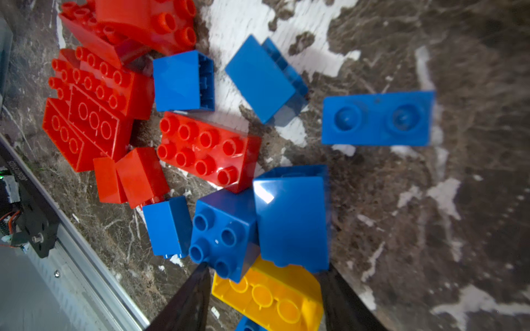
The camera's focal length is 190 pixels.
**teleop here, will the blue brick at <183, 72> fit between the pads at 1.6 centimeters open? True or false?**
False

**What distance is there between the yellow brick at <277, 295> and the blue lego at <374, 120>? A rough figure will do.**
10 centimeters

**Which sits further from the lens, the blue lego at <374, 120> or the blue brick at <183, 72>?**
The blue brick

